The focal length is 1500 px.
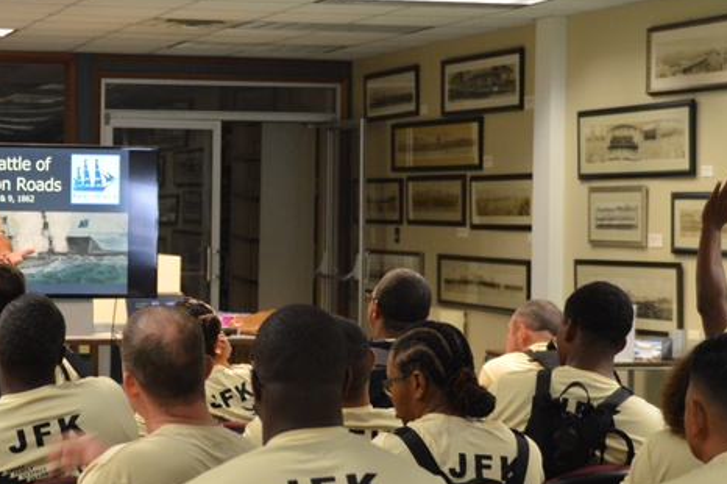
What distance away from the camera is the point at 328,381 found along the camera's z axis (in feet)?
8.14

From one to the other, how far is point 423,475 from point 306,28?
8886mm

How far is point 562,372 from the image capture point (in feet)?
13.3

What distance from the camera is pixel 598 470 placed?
143 inches

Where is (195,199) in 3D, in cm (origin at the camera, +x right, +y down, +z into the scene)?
(-152, -39, 1359)

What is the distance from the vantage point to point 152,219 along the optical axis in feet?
30.1

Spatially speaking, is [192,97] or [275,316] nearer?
[275,316]

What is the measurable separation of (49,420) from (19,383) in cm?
12

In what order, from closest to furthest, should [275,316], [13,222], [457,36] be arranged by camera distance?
[275,316]
[13,222]
[457,36]

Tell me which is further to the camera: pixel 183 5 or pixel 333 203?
pixel 333 203

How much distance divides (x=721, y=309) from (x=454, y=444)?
116 cm

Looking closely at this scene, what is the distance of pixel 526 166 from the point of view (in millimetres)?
11036

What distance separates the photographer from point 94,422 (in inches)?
139

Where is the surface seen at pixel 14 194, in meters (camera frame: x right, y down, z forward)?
(-2.13, -0.29, 9.04)

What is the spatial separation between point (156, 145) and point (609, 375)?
9.83m

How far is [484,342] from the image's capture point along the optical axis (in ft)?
38.0

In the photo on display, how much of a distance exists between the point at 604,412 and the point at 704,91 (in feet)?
18.4

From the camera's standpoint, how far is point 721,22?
906 centimetres

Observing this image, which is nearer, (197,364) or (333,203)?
(197,364)

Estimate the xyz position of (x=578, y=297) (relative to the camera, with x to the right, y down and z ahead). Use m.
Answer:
(0.57, 0.15, 4.08)

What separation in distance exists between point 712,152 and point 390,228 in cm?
438

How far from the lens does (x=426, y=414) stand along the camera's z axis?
348cm

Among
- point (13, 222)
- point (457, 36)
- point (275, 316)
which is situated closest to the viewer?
point (275, 316)
